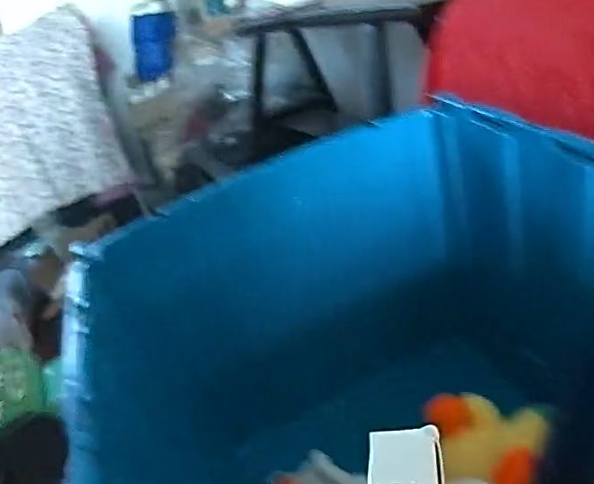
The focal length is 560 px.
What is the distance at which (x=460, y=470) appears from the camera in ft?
1.32

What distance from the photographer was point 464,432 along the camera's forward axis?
426 mm

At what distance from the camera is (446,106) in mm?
479

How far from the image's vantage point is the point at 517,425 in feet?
1.35

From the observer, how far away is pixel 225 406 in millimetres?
552

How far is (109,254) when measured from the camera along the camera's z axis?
469 millimetres
